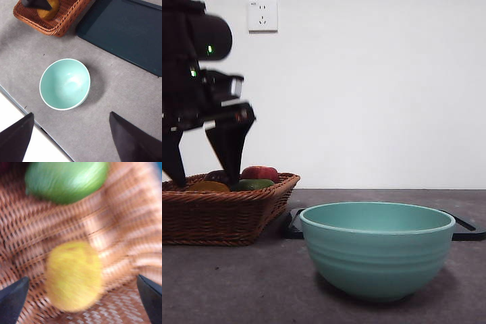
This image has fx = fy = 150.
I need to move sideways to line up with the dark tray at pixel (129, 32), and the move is 14 cm to the right.
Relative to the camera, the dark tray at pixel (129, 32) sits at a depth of 38 cm.
